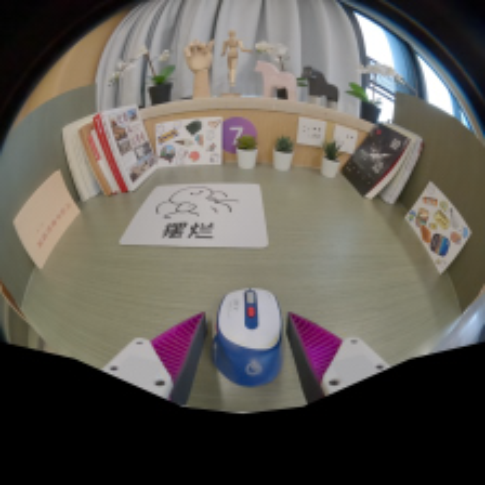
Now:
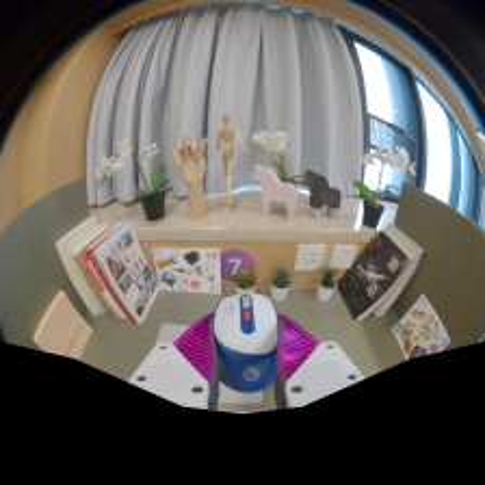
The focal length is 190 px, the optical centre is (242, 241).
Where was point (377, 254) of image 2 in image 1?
[378, 139]
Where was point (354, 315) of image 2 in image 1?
[362, 192]
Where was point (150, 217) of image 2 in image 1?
[155, 101]
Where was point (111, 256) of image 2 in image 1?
[115, 120]
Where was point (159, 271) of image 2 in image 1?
[158, 147]
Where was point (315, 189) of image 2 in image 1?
[312, 79]
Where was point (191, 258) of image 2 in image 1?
[193, 128]
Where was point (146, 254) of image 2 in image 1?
[147, 132]
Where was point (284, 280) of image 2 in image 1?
[286, 146]
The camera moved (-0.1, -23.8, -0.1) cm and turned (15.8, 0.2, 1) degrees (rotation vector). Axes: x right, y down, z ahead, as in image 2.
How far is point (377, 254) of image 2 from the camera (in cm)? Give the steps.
In image 1: (378, 139)
Lens distortion: too large to triangulate
Estimated depth ≈ 46.9 cm
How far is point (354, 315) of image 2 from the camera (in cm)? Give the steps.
In image 1: (362, 192)
Lens distortion: too large to triangulate
Estimated depth ≈ 46.5 cm
